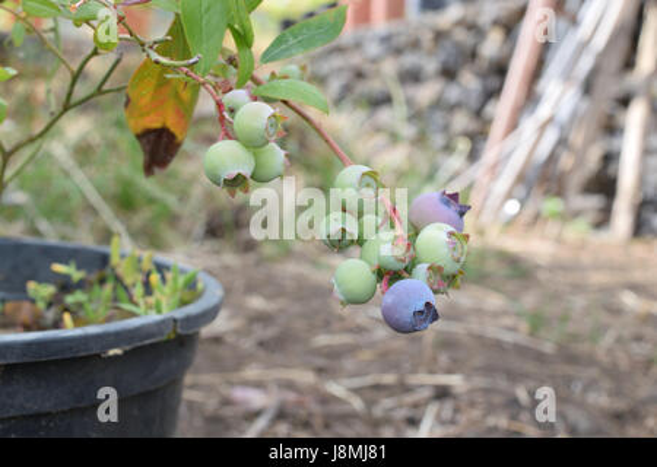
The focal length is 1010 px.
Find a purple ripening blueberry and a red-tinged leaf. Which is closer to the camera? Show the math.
Purple ripening blueberry: pixel (438, 209), depth ≈ 23.7 cm
Red-tinged leaf: pixel (161, 104), depth ≈ 30.6 cm
Depths: 23.7 < 30.6
Closer: purple ripening blueberry
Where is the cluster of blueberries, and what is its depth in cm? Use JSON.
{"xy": [355, 219], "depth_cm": 23.6}
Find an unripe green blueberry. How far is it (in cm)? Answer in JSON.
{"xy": [441, 247], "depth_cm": 22.4}
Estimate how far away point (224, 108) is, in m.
0.235
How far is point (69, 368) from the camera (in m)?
0.308
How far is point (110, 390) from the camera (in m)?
0.319
